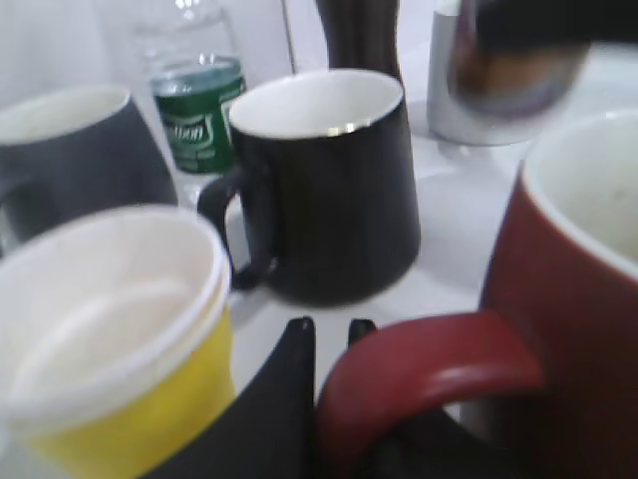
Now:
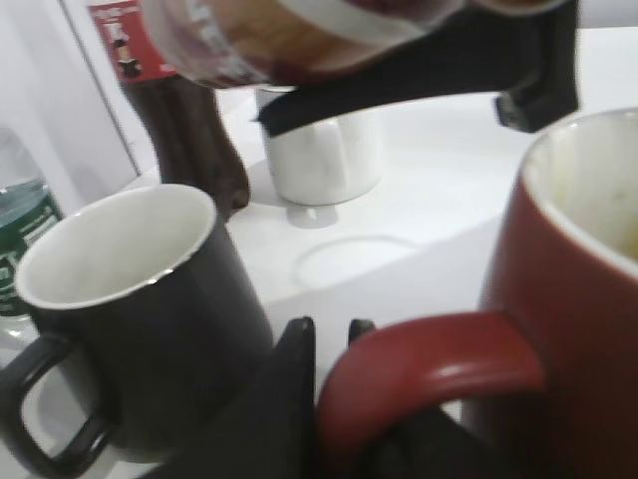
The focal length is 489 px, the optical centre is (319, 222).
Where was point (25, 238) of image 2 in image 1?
[221, 105]
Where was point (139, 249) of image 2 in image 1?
[317, 129]
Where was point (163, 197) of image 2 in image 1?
[351, 82]
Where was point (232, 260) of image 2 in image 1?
[408, 145]
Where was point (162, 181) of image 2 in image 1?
hidden
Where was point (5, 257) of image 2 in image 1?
[203, 119]
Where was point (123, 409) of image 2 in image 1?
[290, 248]
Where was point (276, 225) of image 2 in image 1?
[427, 154]
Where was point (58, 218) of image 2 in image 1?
hidden
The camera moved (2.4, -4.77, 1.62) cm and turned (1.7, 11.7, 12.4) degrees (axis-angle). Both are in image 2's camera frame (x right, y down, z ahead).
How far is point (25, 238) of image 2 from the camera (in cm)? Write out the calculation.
Match in image 1: (221, 105)
Lens distortion: small
Without the rotation = (221, 105) rotated by (-1.7, -11.7, -12.4) degrees = (89, 149)
Disparity in y = 149 - 238 = -89 px
Pixels from centre = 149 - 222 = -73 px
Depth = (focal length * move down - pixels from centre * move ahead) / disparity = (489 * (-4.77) - (-73) * 1.62) / (-89) = (-2332.53 - (-118.26)) / (-89) = -2214.27 / (-89) = 24.9 cm
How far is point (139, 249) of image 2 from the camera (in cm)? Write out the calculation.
Match in image 1: (317, 129)
Lens distortion: small
Without the rotation = (317, 129) rotated by (-1.7, -11.7, -12.4) degrees = (198, 155)
Disparity in y = 155 - 249 = -94 px
Pixels from centre = 155 - 222 = -67 px
Depth = (focal length * move down - pixels from centre * move ahead) / disparity = (489 * (-4.77) - (-67) * 1.62) / (-94) = (-2332.53 - (-108.54)) / (-94) = -2223.99 / (-94) = 23.7 cm
